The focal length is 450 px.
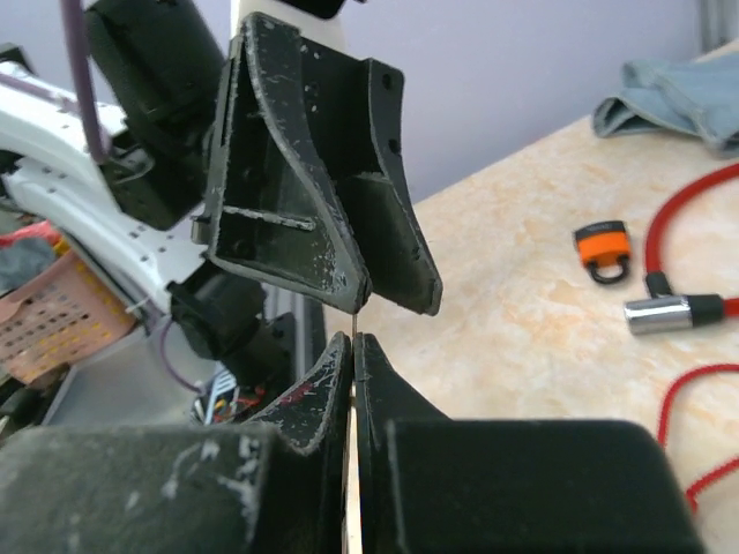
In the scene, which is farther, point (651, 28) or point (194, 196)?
point (651, 28)

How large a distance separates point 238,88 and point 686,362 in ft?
1.09

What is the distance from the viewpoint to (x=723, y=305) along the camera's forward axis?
311 millimetres

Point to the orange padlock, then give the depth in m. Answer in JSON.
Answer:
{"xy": [603, 247], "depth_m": 0.408}

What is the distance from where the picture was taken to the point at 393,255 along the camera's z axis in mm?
173

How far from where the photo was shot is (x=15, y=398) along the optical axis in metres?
0.70

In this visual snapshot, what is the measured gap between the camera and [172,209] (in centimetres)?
30.0

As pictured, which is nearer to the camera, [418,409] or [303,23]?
[418,409]

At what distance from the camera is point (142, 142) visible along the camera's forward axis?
0.28 m

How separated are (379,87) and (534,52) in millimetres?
591

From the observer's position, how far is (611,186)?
1.671ft

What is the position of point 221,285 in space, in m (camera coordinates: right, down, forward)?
(-0.143, 0.005, 0.435)

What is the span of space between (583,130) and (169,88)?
58.7 cm

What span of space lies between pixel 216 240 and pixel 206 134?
0.11 metres

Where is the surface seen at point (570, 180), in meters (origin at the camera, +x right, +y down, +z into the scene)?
(0.249, -0.124, 0.555)

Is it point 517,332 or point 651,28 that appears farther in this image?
point 651,28

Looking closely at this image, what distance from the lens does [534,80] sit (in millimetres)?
694

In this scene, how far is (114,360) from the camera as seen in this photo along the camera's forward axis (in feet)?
2.48
